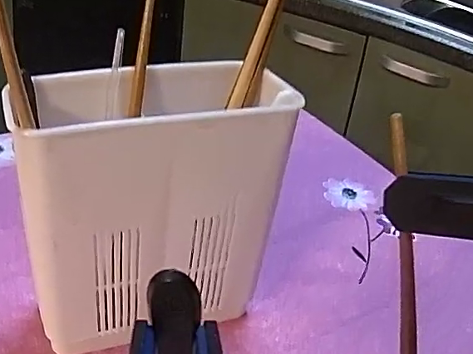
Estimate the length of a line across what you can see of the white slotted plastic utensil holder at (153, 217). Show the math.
Physical span ≈ 13.4 cm
Opposite edges: (21, 221), (282, 179)
Apparent span = sqrt((282 - 21)^2 + (221 - 179)^2) = 264 px
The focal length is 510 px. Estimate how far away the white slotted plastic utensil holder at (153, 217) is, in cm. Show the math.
Distance from the camera = focal length * physical span / apparent span = 510 * 13.4 / 264 = 25.9 cm
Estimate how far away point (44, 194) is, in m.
0.222
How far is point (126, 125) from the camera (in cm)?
21.3
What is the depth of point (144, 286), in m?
0.279
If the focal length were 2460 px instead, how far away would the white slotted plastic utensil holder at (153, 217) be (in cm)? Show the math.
Distance from the camera = focal length * physical span / apparent span = 2460 * 13.4 / 264 = 124.9 cm
